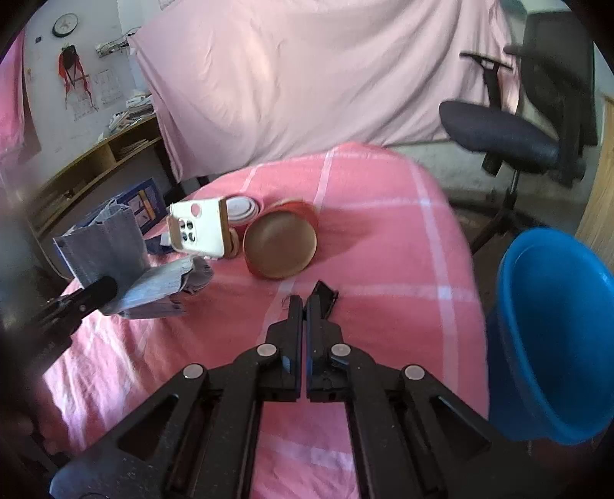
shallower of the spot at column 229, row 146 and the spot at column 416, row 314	spot at column 416, row 314
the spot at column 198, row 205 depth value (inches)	7.7
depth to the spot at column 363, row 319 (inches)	4.9
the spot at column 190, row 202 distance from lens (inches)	7.9
